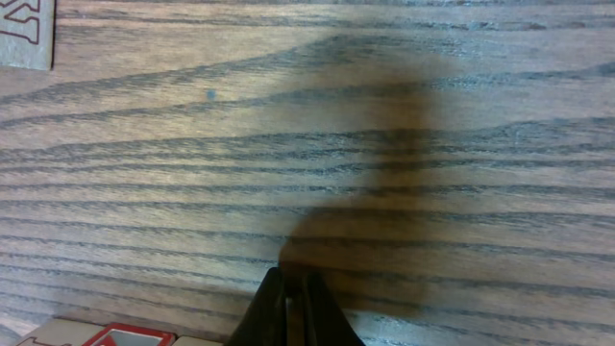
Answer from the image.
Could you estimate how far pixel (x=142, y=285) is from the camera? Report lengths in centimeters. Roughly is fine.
12 centimeters

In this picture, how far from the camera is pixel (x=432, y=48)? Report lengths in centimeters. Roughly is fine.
8 centimeters

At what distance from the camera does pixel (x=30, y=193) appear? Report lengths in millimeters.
120 millimeters

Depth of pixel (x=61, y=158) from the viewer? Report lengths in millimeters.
114 millimeters

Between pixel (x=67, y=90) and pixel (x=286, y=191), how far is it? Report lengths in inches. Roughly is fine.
3 inches

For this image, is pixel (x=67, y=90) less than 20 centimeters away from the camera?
Yes

